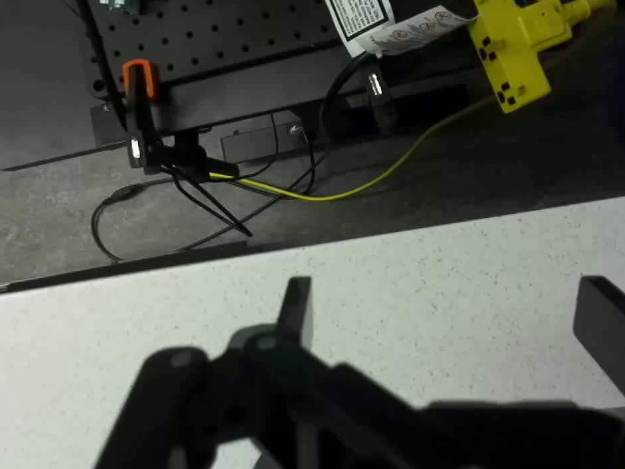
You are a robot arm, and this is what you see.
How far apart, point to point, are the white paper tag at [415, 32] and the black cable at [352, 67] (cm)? 6.3cm
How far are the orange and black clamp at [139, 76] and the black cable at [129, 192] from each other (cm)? 108.4cm
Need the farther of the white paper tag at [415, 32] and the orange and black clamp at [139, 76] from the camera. the orange and black clamp
